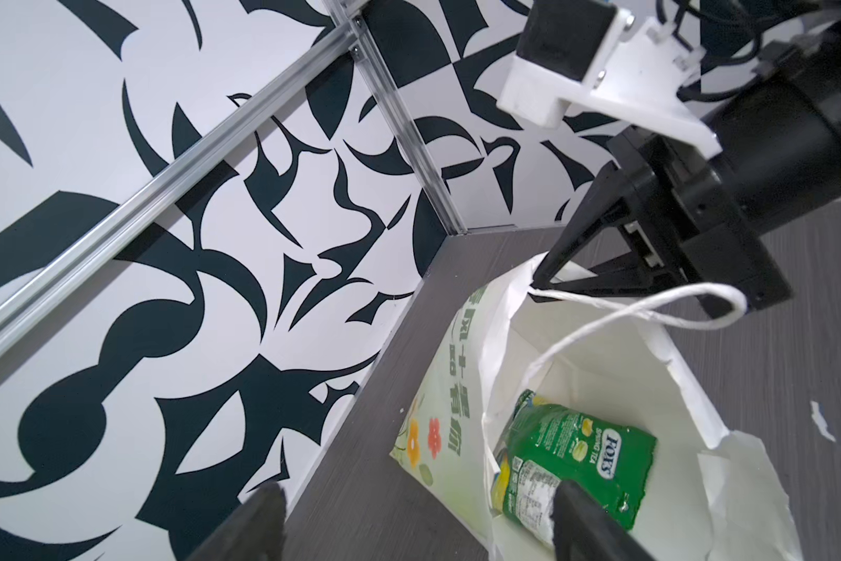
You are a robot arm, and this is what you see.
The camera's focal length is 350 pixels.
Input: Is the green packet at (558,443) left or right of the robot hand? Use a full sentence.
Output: To center on the green packet at (558,443), the arm must translate right.
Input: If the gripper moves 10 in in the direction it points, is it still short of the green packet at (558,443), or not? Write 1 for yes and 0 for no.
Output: 0
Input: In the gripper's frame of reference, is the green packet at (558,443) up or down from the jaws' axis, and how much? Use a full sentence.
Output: In the end effector's frame, the vertical correction needed to align with the green packet at (558,443) is 5.7 in down.
